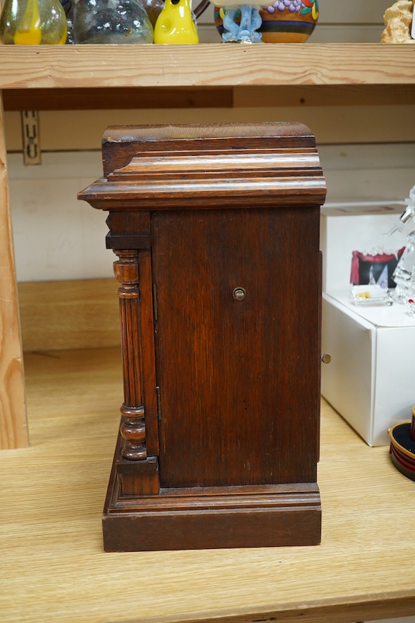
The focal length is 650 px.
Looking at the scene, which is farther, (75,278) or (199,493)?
(75,278)

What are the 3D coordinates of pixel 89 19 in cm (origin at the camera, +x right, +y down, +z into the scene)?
(-18, -44, 98)

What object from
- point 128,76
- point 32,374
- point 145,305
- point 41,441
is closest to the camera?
point 145,305

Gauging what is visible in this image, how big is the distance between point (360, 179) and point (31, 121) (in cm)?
75

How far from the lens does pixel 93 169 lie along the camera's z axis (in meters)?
1.47

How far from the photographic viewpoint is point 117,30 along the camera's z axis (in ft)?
3.17

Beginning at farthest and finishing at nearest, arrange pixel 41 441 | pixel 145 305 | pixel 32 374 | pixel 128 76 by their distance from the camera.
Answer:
pixel 32 374
pixel 41 441
pixel 128 76
pixel 145 305

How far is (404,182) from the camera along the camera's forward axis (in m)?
1.54

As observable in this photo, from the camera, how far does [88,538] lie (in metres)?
0.82

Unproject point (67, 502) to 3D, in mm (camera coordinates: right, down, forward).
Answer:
(-194, 263, 905)

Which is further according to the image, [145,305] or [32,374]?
[32,374]

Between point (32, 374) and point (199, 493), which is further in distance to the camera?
point (32, 374)

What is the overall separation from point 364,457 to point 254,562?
12.3 inches

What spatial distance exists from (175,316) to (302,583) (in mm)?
329

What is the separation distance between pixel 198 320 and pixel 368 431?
1.38 ft

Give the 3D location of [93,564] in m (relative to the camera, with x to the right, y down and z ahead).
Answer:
(-0.13, 0.30, 0.77)

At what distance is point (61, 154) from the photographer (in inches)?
57.3

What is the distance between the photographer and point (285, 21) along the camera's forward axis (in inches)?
41.1

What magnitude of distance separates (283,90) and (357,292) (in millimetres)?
508

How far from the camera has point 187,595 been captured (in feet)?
2.32

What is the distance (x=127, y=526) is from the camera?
79 centimetres

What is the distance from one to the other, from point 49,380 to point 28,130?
545 mm

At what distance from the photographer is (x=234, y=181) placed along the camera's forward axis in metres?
0.72
